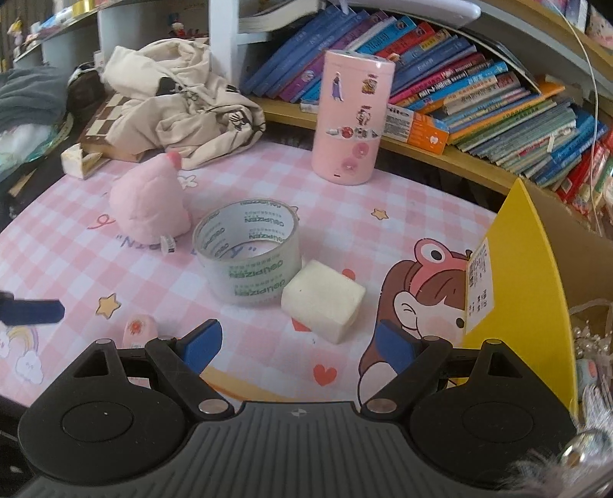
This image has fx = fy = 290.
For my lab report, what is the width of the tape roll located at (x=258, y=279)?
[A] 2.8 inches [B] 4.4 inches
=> A
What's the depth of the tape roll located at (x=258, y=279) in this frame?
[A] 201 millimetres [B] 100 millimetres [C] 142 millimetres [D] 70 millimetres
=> A
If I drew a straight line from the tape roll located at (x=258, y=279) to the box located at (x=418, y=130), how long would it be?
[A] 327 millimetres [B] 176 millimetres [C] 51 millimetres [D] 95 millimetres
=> A
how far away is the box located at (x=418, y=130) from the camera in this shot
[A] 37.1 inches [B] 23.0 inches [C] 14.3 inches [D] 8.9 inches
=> C
